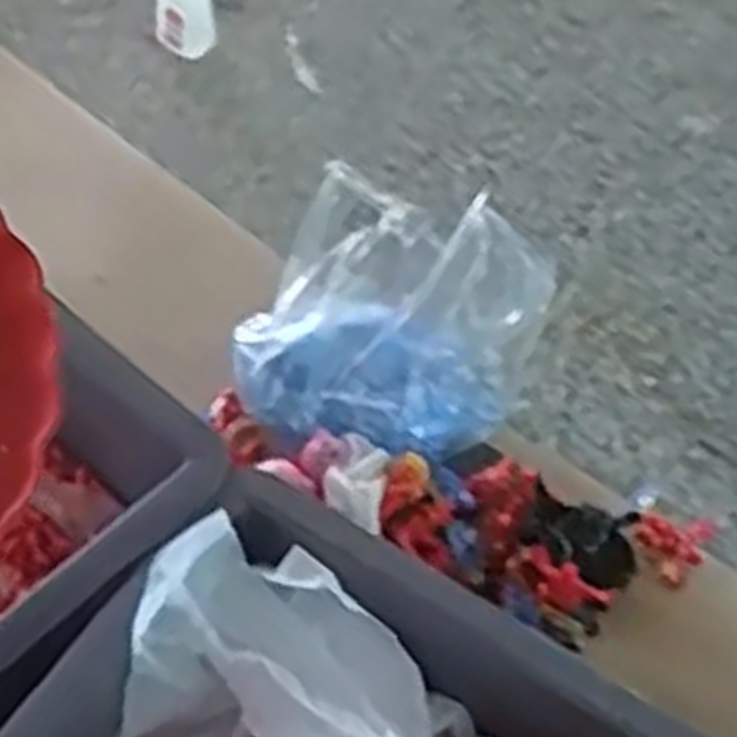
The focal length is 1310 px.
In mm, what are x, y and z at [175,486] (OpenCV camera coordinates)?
(-95, 58, 642)

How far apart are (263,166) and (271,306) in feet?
0.584

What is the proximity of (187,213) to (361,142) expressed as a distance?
0.173 m

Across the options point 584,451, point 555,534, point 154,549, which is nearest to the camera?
point 154,549

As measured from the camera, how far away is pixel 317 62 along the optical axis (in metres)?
1.035

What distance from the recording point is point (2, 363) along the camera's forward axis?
47.0cm

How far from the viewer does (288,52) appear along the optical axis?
1.035 metres

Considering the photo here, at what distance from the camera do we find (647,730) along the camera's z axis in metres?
0.587

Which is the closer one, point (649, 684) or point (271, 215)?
point (649, 684)

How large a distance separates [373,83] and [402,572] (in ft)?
1.661

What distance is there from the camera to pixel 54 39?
102.6 cm

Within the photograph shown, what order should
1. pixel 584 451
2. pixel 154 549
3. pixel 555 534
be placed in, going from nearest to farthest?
pixel 154 549 → pixel 555 534 → pixel 584 451

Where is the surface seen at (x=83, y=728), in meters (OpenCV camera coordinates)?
(-0.132, 0.167, 0.590)

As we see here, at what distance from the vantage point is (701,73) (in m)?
1.054

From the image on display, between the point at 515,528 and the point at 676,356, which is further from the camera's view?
the point at 676,356

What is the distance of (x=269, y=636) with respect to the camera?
62.6 cm

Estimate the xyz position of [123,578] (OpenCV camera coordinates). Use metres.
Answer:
(-0.116, 0.100, 0.611)

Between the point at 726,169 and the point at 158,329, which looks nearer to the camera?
the point at 158,329

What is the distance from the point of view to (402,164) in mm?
973

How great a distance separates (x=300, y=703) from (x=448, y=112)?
21.40 inches

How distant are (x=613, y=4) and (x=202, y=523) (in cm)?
65.3

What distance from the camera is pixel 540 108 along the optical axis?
3.357 ft
